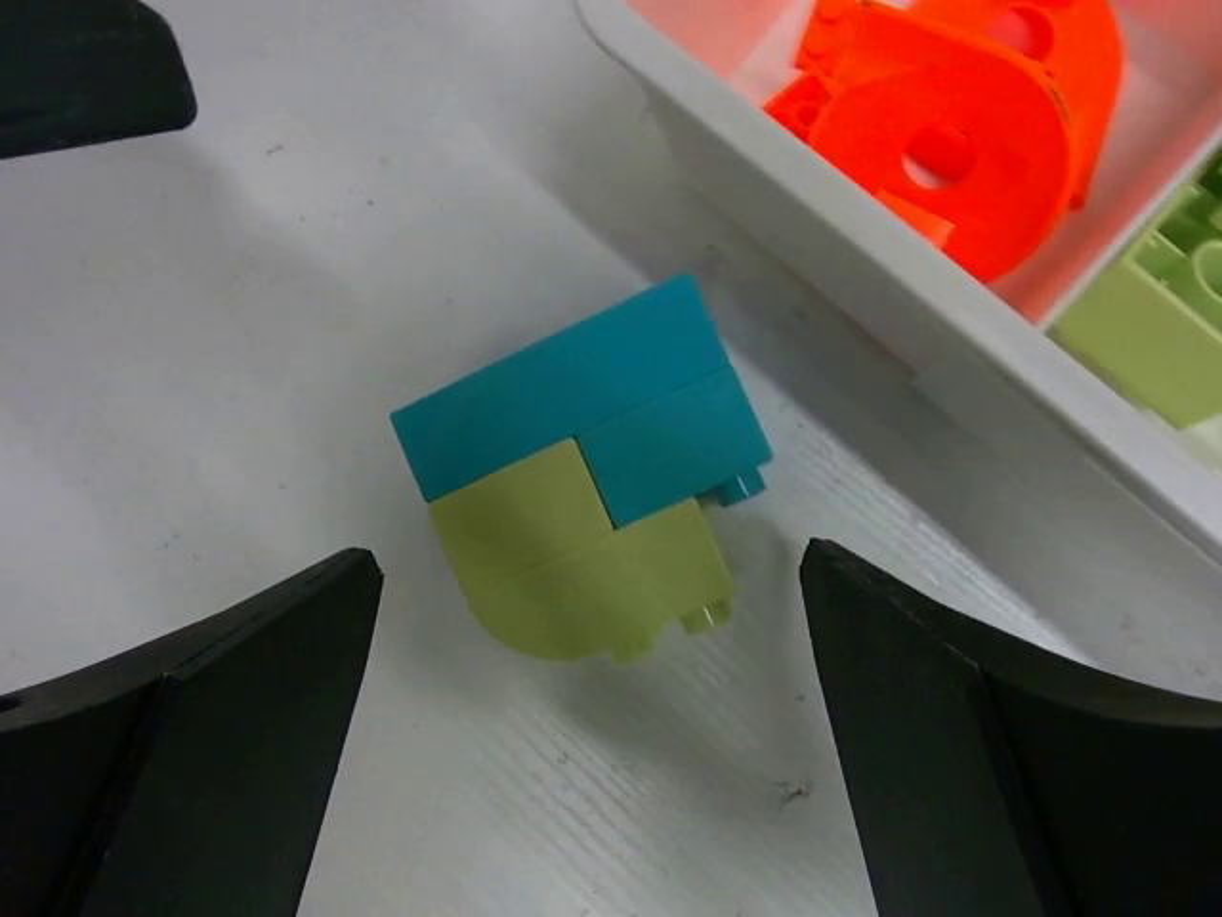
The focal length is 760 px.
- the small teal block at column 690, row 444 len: 1.2 in
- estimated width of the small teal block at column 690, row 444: 0.7 in
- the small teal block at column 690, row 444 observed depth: 5.3 in
